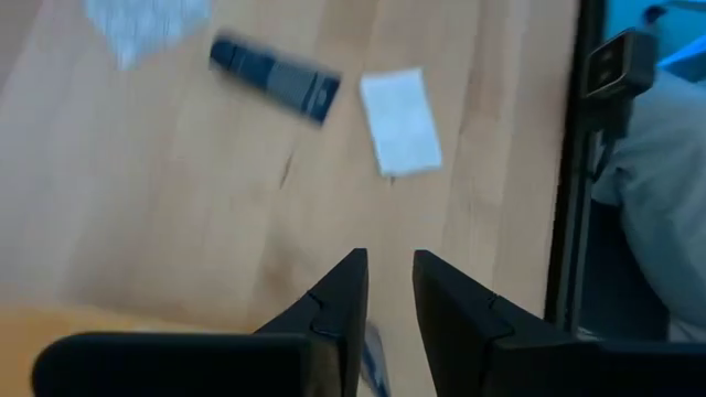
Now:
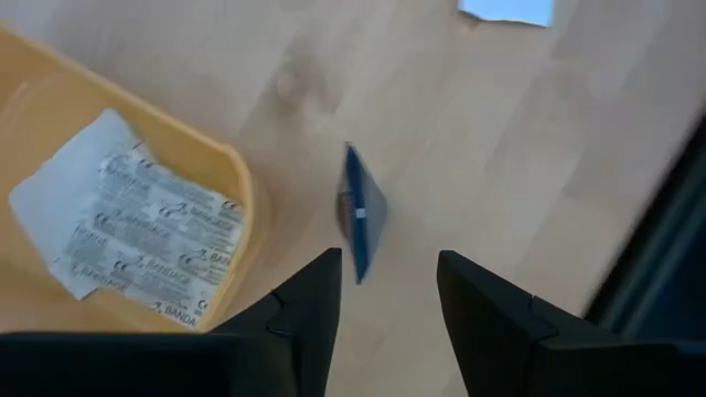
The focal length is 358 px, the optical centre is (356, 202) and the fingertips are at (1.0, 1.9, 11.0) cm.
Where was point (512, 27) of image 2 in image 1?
[418, 174]
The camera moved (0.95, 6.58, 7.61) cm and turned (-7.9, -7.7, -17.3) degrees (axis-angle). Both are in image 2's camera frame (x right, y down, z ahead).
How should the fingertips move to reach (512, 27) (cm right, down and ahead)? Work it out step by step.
Match in image 1: (418, 174)
Lens distortion: small
Without the rotation = (418, 174) rotated by (7.9, 7.7, 17.3) degrees = (483, 151)
Parallax in y = 151 - 27 = 124 px
Pixels from centre = 151 - 202 = -51 px
Depth = (focal length · move down - pixels from centre · move ahead) / parallax = (358 · 6.58 - (-51) · 7.61) / 124 = (2355.64 - (-388.11)) / 124 = 2743.75 / 124 = 22.1 cm
Right of the camera ≈ 9.8 cm
Down from the camera ≈ -11.0 cm
From the fingertips = (right, down, depth) - fingertips = (9.8, -11.0, 22.1) - (1.0, 1.9, 11.0) = (8.8, -12.9, 11.1) cm
If I closed now, would that point be between the fingertips? no
